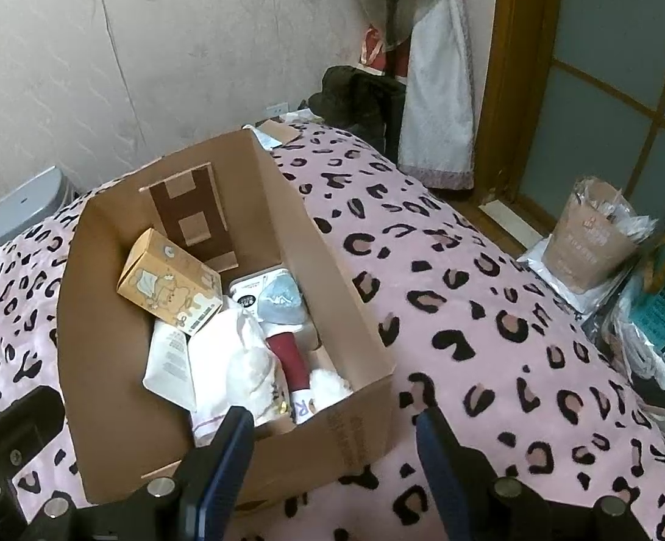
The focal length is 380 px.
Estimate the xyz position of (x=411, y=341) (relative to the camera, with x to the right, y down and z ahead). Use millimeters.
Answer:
(70, 61, 321)

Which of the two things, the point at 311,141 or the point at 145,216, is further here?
the point at 311,141

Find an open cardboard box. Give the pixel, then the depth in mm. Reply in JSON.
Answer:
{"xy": [353, 320], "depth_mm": 171}

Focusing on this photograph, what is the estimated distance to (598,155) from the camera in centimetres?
92.3

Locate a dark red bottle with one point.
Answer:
(288, 359)

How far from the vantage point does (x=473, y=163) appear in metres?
1.233

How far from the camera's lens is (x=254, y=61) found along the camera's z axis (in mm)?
1133

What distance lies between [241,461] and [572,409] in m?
0.301

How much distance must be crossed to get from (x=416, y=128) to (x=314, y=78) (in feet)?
1.436

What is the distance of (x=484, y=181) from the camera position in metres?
1.282

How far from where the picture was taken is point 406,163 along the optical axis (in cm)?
126.9

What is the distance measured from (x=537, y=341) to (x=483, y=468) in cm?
28.7

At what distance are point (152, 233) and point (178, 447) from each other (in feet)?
0.542

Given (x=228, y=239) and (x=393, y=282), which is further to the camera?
(x=393, y=282)

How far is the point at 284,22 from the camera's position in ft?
3.551

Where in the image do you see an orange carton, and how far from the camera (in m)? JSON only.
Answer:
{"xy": [168, 277], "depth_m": 0.267}

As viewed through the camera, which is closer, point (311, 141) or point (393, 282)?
point (393, 282)

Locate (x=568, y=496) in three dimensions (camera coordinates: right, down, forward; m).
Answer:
(0.186, 0.169, 0.209)

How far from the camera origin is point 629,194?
862 mm

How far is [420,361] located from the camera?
30.8 cm
